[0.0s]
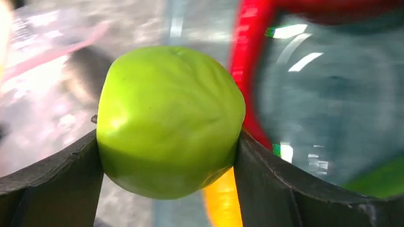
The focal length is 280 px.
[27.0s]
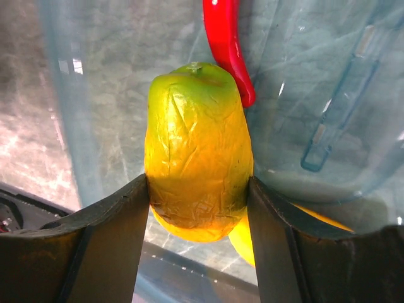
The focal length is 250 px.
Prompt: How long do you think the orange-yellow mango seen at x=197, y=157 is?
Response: I make the orange-yellow mango seen at x=197, y=157 about 0.097 m.

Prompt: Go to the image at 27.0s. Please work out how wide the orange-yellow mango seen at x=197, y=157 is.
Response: roughly 0.057 m

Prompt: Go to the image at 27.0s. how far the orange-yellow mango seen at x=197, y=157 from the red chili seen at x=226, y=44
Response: Estimated: 0.064 m.

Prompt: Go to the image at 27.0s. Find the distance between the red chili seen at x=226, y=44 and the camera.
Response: 0.132 m, roughly.

